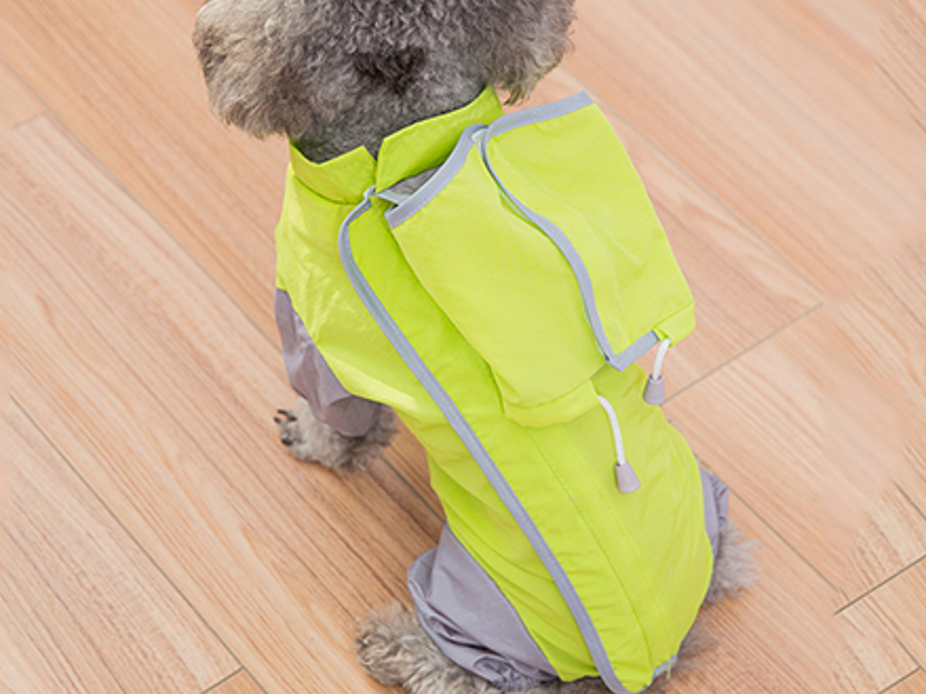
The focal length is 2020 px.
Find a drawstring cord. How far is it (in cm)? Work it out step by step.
Pixel: (621, 460)
Opposite edges: (602, 397), (629, 492)
Apparent size = √((629 − 602)² + (492 − 397)²) = 99 px
True size ≈ 4.5 cm
Distance from the camera = focal length × true size ÷ apparent size = 2020 × 4.5 ÷ 99 = 91.8 cm
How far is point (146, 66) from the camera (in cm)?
118.7
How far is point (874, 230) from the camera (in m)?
1.167
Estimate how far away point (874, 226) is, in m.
1.168
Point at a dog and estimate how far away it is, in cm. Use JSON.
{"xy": [365, 93], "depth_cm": 86.3}
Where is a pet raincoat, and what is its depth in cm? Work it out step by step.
Pixel: (513, 378)
Opposite edges: (416, 125), (627, 690)
Apparent size = √((627 − 416)² + (690 − 125)²) = 603 px
True size ≈ 27.4 cm
Distance from the camera = focal length × true size ÷ apparent size = 2020 × 27.4 ÷ 603 = 91.8 cm
